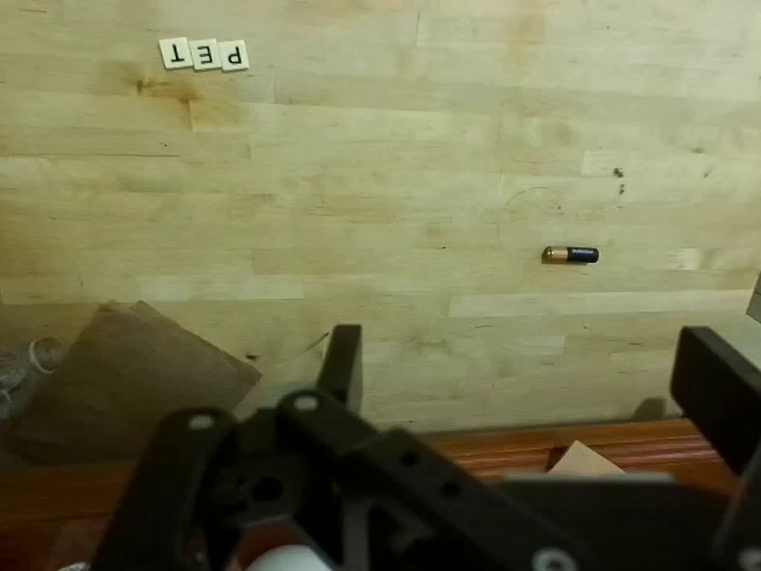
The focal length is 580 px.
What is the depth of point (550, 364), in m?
0.603
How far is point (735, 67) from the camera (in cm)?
49.8
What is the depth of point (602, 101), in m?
0.488
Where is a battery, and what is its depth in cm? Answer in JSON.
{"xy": [571, 254], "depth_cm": 54.3}
